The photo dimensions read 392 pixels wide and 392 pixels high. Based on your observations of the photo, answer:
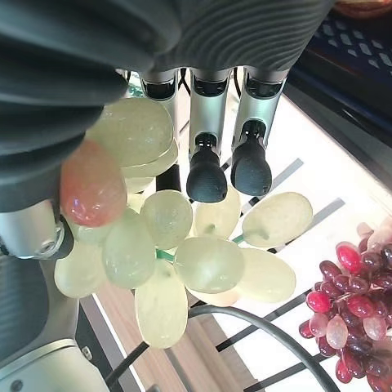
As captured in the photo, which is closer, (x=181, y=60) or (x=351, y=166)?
(x=181, y=60)

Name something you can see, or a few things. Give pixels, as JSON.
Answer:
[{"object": "grapes", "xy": [180, 238]}]

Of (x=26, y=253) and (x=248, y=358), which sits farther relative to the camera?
(x=248, y=358)

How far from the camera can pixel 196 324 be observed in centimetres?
45.7

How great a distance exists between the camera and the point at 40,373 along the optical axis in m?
0.131

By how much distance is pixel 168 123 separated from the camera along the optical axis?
0.093 meters

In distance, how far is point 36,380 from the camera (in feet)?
0.420

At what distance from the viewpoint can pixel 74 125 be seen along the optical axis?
0.185 feet

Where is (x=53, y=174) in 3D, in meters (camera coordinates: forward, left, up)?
(0.064, 0.036, 0.006)

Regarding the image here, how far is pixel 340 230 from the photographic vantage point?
0.357m

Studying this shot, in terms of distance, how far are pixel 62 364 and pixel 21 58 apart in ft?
0.526

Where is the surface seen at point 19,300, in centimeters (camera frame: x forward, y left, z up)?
(13.4, 9.6, -5.6)

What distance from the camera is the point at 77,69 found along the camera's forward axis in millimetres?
50

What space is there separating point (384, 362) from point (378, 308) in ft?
0.246

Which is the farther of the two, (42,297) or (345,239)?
(345,239)

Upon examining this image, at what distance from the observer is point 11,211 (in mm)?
62

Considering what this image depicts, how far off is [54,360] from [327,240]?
350 millimetres

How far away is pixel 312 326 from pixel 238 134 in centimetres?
29.3
